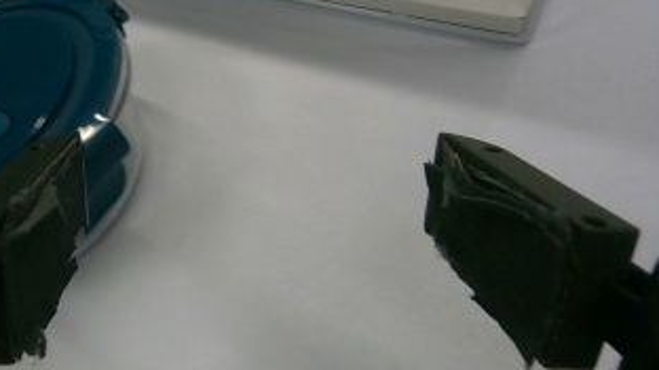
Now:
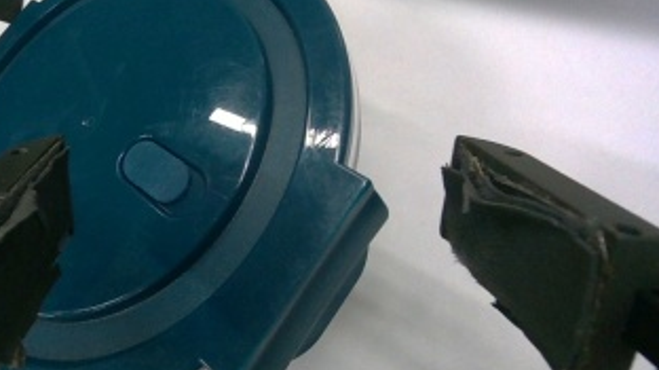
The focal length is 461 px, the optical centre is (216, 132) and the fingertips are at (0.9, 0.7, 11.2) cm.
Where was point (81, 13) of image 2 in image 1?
out of view
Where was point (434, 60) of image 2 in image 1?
[217, 86]
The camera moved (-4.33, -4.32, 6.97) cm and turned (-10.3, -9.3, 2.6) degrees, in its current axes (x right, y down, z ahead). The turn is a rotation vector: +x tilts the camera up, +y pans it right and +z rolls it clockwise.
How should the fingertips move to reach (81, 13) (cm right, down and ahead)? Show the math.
In image 1: out of view, so can't triangulate
Depth by eye ≈ 16.3 cm
Right of the camera = (x − centre x) × depth ÷ focal length = (81 − 216) × 16.3 ÷ 461 = -4.8 cm
Down from the camera = (y − centre y) × depth ÷ focal length = (13 − 132) × 16.3 ÷ 461 = -4.2 cm
From the fingertips = (right, down, depth) − fingertips = (-4.8, -4.2, 16.3) − (0.9, 0.7, 11.2) = (-5.7, -4.9, 5.1) cm
Would closing now pinch that exact spot? no
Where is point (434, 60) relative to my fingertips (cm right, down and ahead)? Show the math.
In image 1: (217, 86)
Lens distortion: small
Without the rotation = (217, 86) rotated by (10.3, 9.3, -2.6) degrees = (290, -3)
Shift in x = 290 − 434 = -144 px
Pixels from centre = 290 − 216 = 74 px
Depth = (focal length × move right − pixels from centre × move ahead) ÷ shift = (461 × (-4.33) − 74 × 6.97) ÷ (-144) = (-1996.13 − 515.78) ÷ (-144) = -2511.91 ÷ (-144) = 17.4 cm
Right of the camera = (x − centre x) × depth ÷ focal length = (434 − 216) × 17.4 ÷ 461 = 8.2 cm
Down from the camera = (y − centre y) × depth ÷ focal length = (60 − 132) × 17.4 ÷ 461 = -2.7 cm
From the fingertips = (right, down, depth) − fingertips = (8.2, -2.7, 17.4) − (0.9, 0.7, 11.2) = (7.3, -3.4, 6.2) cm
Would closing now pinch that exact spot? no
